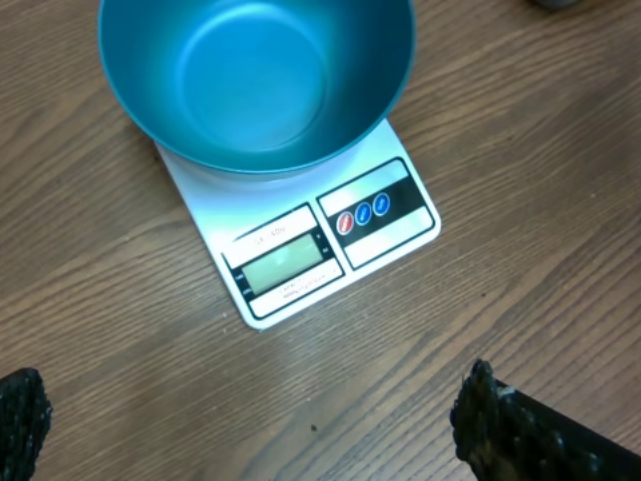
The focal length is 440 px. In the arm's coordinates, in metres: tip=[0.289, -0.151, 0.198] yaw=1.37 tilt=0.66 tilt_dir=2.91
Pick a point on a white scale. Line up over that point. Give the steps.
White scale: at (301, 231)
Going straight down, the gripper lands at: (250, 352)
Offset right in the image ≈ 0.033 m
Offset up in the image ≈ 0.079 m
Image right, in the arm's axes = (cos(yaw), sin(yaw)) = (cos(1.37), sin(1.37)) = (0.199, 0.980)
Image up, in the arm's axes = (-sin(yaw), cos(yaw)) = (-0.980, 0.199)
Move = offset right * image right + offset up * image up = 0.033 * (0.199, 0.980) + 0.079 * (-0.980, 0.199) = (-0.071, 0.048) m
Target = tip + move = (0.289, -0.151) + (-0.071, 0.048) = (0.218, -0.103) m
Distance to move = sqrt((-0.071)^2 + 0.048^2) = 0.086 m
Lined up to begin with (within 0.02 m)? 0.086 >= 0.02, so no
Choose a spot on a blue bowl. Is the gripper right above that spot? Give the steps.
Blue bowl: at (255, 82)
Going straight down, the gripper lands at: (250, 352)
Offset right in the image ≈ 0.002 m
Offset up in the image ≈ 0.177 m
Image right, in the arm's axes = (cos(yaw), sin(yaw)) = (cos(1.37), sin(1.37)) = (0.199, 0.980)
Image up, in the arm's axes = (-sin(yaw), cos(yaw)) = (-0.980, 0.199)
Move = offset right * image right + offset up * image up = 0.002 * (0.199, 0.980) + 0.177 * (-0.980, 0.199) = (-0.173, 0.037) m
Target = tip + move = (0.289, -0.151) + (-0.173, 0.037) = (0.116, -0.114) m
Distance to move = sqrt((-0.173)^2 + 0.037^2) = 0.177 m
Lined up (within 0.02 m)? 0.177 >= 0.02, so no
